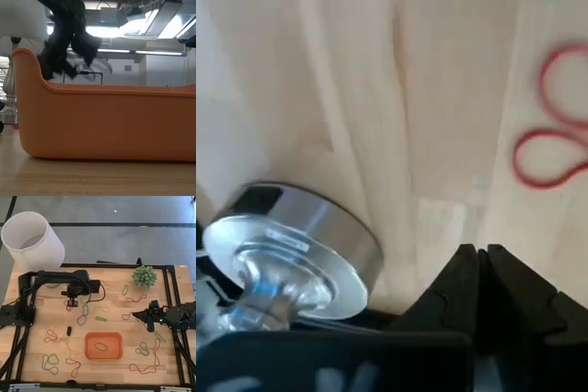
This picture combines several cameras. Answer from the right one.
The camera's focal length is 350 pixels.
Q1. Work out which of the surface at (x=297, y=33) and the surface at (x=293, y=192) is closer to the camera.
a) the surface at (x=293, y=192) b) the surface at (x=297, y=33)
A1. b

Q2. Compare the depth of the surface at (x=508, y=265) and the surface at (x=519, y=206); which is closer to the camera?
a) the surface at (x=519, y=206) b) the surface at (x=508, y=265)
A2. b

Q3. Depth to the surface at (x=240, y=309), please.
a) 23.1 cm b) 8.3 cm c) 13.9 cm d) 5.0 cm
A3. a

Q4. what depth is the surface at (x=313, y=119) at
a) 19.9 cm b) 11.8 cm
A4. a

Q5. Range to the surface at (x=286, y=315)?
a) 23.7 cm b) 113.4 cm c) 247.8 cm d) 51.9 cm
A5. a

